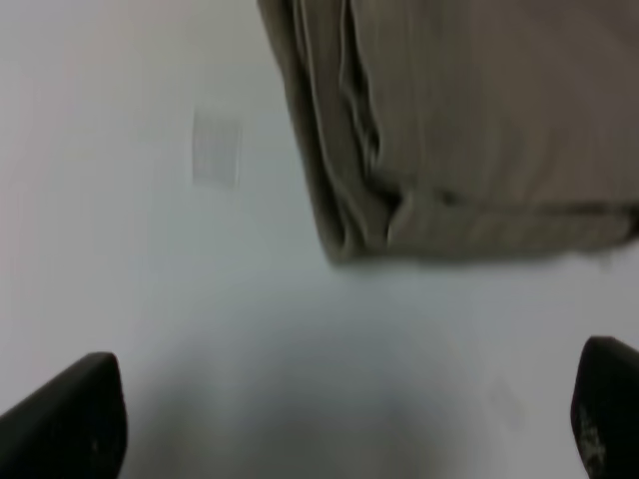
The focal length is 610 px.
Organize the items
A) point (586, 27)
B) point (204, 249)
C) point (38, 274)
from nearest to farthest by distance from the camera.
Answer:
point (38, 274)
point (204, 249)
point (586, 27)

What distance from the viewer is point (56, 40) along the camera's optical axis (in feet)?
0.698

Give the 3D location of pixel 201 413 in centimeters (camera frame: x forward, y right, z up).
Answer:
(22.5, -4.3, -6.5)

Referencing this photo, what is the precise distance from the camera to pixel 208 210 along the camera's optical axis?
0.234m

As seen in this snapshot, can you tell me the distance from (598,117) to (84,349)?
9.90 inches

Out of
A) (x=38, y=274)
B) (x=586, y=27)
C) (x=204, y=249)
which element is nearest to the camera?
(x=38, y=274)

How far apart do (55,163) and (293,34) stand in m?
0.099

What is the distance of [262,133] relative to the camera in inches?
9.79

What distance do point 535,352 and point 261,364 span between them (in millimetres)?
154

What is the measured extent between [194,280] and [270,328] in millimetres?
37

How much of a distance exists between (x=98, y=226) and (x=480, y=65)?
17.0cm

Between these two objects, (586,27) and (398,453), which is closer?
(398,453)

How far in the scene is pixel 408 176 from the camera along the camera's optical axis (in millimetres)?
246

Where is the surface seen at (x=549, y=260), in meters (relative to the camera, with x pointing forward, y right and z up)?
(0.326, 0.123, -0.013)

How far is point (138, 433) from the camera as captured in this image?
21.2 cm

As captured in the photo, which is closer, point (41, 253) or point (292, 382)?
point (41, 253)

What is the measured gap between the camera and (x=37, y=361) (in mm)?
200

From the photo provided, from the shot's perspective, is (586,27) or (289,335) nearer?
(289,335)

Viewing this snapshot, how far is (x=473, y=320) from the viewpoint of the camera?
0.970 ft

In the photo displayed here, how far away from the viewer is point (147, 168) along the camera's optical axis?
22.4cm

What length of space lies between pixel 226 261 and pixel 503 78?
0.146 meters

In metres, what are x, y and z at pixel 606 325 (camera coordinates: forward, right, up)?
(0.344, 0.161, -0.050)

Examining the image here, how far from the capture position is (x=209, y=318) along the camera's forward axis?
23.0 centimetres
